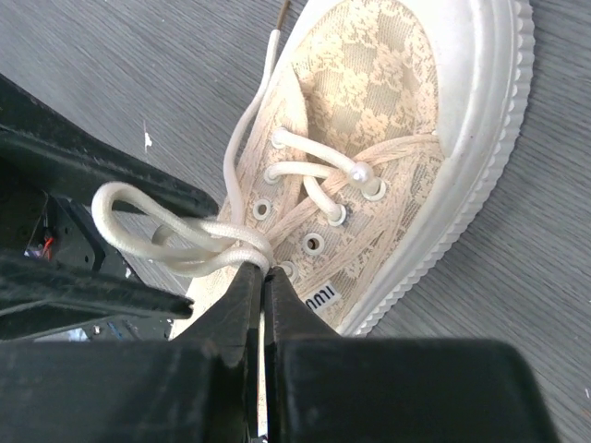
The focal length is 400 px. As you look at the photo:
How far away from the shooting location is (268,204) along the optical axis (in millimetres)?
165

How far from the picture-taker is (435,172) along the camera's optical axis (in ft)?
0.461

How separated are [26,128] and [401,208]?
0.397 feet

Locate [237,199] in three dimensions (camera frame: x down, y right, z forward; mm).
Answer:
(-9, -24, 162)

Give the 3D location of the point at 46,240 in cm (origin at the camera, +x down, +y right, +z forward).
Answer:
(1.8, -23.9, 36.7)

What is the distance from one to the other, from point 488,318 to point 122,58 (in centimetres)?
29.8

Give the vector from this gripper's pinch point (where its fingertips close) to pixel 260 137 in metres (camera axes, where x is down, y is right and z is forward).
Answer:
(-0.056, -0.003, 0.022)

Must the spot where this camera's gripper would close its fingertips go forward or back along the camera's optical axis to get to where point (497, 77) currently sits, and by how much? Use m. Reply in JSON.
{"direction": "back", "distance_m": 0.018}

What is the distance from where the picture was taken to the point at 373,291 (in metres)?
0.159

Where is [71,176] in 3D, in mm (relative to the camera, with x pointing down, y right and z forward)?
(-14, -72, 123)

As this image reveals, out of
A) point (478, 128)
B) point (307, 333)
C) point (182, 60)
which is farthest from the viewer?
point (182, 60)

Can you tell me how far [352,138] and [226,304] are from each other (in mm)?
95

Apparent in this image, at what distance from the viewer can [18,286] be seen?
0.097 metres

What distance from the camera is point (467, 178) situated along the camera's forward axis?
143 mm

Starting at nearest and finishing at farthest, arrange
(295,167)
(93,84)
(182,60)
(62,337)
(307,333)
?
(307,333), (295,167), (182,60), (93,84), (62,337)

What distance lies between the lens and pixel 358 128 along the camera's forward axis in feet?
0.540

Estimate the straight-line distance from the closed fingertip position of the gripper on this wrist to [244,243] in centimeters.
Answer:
1.6

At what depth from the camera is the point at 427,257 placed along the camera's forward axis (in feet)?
0.547

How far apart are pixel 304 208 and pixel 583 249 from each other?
0.347 feet

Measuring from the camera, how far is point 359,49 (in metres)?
0.151

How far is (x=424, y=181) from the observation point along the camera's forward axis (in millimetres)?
142

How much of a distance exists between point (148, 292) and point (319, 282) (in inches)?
2.65

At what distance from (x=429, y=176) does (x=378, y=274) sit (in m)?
0.041

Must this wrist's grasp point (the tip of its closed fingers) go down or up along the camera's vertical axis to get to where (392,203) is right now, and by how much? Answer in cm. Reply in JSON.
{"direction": "up", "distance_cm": 2.6}

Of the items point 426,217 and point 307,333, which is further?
point 426,217

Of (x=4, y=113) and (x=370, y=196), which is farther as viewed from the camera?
(x=370, y=196)

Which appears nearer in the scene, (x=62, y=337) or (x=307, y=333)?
(x=307, y=333)
